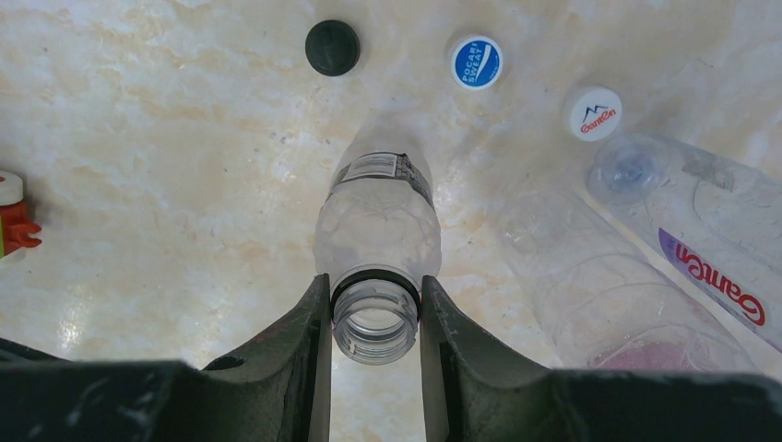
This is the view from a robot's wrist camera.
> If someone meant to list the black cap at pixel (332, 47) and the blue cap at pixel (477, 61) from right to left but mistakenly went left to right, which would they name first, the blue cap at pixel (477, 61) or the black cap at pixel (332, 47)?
the black cap
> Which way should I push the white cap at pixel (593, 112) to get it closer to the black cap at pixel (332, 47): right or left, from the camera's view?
left
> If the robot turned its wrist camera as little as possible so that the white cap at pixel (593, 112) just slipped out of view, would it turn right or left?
left
